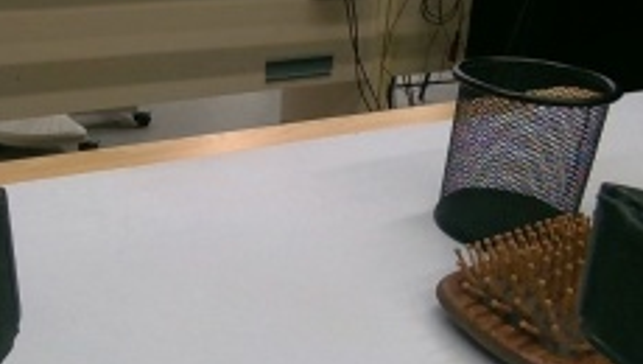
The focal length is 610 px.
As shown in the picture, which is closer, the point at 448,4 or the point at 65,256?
the point at 65,256

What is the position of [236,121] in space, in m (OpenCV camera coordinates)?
(-0.340, -0.236, 2.358)

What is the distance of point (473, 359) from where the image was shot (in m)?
0.288

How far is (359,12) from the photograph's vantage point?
1.713 metres

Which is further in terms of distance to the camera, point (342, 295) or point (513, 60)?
point (513, 60)

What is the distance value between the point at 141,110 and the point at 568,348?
215.4 centimetres

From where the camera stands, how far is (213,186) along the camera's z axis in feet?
1.411

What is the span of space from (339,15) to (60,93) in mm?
777

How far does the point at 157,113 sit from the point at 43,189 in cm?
205.2

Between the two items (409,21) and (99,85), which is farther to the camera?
(409,21)

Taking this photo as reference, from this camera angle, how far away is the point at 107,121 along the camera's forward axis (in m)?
2.202

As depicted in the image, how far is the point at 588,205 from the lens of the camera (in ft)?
1.468

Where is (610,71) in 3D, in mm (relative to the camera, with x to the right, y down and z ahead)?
(720, -280, 1643)

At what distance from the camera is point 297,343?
28.5 centimetres

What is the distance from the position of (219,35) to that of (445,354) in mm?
1370

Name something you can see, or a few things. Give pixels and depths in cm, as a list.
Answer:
- cup [521,155]: 34.8 cm
- brush [521,292]: 28.3 cm

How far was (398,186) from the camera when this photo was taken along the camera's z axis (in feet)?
1.491

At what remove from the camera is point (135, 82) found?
1.481 m
